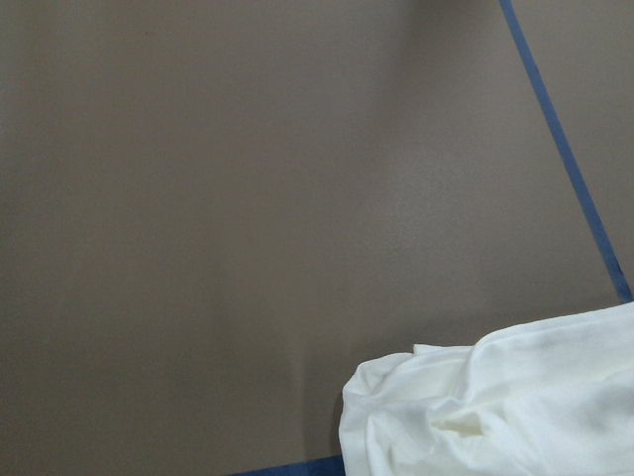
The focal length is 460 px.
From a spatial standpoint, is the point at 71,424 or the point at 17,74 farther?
the point at 17,74

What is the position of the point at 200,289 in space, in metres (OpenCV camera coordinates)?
(-0.065, 0.027, 0.255)

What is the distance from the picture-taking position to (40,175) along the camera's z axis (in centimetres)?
27.0

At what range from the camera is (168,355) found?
0.788 ft

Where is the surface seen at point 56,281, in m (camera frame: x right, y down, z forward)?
(-0.140, 0.022, 0.248)

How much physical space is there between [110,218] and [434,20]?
27.7 cm

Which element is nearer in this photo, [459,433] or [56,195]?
[459,433]

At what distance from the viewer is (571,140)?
32.7 centimetres

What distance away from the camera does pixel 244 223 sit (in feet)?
0.896

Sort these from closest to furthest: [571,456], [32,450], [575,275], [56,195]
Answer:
1. [32,450]
2. [571,456]
3. [56,195]
4. [575,275]

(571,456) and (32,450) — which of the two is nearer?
(32,450)

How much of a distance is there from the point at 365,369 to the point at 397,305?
0.041 meters

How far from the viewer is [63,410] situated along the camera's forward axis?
0.739 ft

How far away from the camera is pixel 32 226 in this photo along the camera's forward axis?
25.8 centimetres

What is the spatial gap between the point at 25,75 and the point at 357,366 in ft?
0.902

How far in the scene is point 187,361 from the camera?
0.240 metres

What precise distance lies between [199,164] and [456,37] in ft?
0.720

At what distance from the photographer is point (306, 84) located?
31.8 centimetres

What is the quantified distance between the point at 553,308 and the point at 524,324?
0.079 feet

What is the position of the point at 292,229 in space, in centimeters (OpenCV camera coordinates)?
(-1.5, -0.7, 27.5)

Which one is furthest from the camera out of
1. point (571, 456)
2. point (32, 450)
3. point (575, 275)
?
point (575, 275)

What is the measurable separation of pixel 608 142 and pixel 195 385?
1.057 feet

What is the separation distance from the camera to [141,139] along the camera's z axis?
287mm
